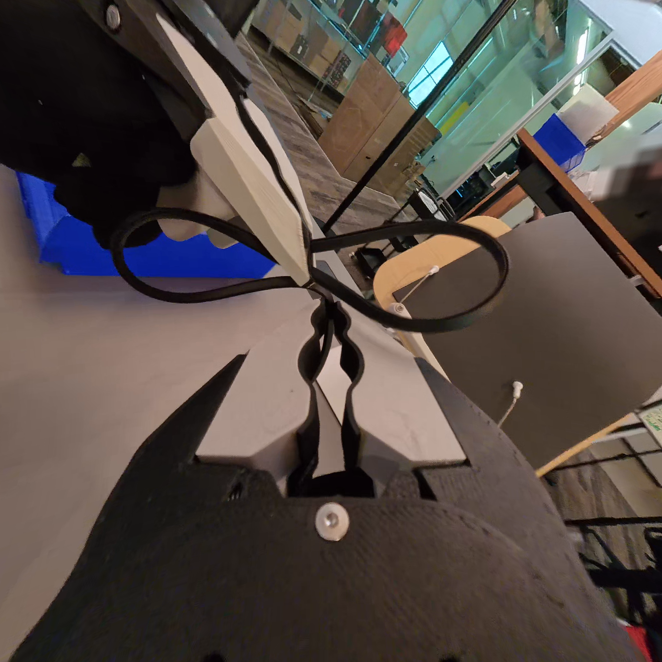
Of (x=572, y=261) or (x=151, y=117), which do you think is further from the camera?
(x=572, y=261)

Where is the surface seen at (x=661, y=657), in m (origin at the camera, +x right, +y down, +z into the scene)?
(1.764, 1.742, 1.481)

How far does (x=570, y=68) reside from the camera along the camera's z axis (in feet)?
9.95

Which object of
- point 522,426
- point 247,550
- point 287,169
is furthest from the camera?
point 522,426

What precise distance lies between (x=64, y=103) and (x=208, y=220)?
6.6 centimetres

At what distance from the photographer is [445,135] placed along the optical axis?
13.025 ft

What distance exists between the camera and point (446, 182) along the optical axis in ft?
12.89

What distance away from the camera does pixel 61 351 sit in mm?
274

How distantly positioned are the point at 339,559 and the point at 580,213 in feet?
5.61

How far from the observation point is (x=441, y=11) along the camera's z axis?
4234mm

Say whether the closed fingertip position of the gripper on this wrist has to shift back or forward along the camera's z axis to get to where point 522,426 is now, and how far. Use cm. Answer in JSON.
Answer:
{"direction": "forward", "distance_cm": 20.1}

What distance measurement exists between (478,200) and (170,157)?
4.41 metres

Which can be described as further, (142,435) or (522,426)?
(522,426)

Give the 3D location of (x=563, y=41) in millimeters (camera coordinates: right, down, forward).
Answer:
(2733, -3401, 3259)

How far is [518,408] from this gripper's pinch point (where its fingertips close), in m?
0.34

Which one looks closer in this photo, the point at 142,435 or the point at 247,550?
the point at 247,550

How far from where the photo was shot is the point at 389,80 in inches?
105.33

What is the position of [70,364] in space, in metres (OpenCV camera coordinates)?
(-0.256, 0.033, 0.273)

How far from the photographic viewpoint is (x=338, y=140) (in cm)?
313.2

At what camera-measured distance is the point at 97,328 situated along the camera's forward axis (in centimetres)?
30.3

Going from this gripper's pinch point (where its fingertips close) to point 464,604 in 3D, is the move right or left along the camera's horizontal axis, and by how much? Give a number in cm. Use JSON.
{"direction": "right", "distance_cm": 1.9}

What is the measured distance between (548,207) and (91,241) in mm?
1684

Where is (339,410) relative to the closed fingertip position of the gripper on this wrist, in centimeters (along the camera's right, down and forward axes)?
(1.3, 14.4, 30.0)

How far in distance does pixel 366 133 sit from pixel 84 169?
344.5cm

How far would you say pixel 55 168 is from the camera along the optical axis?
13.2cm

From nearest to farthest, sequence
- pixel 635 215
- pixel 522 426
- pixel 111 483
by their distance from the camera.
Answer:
pixel 111 483
pixel 522 426
pixel 635 215

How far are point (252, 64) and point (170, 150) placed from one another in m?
4.58
